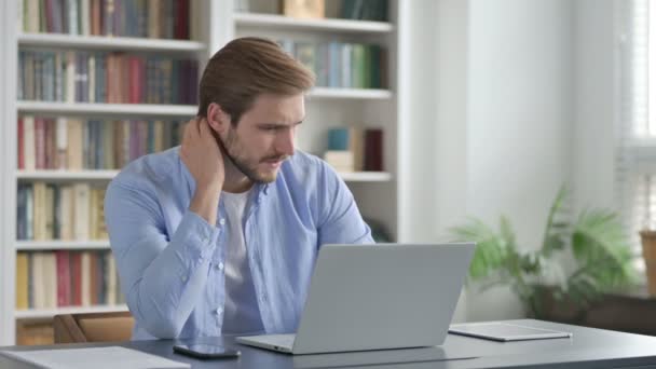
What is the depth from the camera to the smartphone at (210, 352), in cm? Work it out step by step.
Edges: (172, 347), (240, 355)
Real size across the view ~ 11.1 cm
Size in the image = sqrt((240 - 172)**2 + (355 - 347)**2) = 68 px
Focal length ~ 2190 px
Distance = focal length * real size / size in the image = 2190 * 11.1 / 68 = 357.5 cm
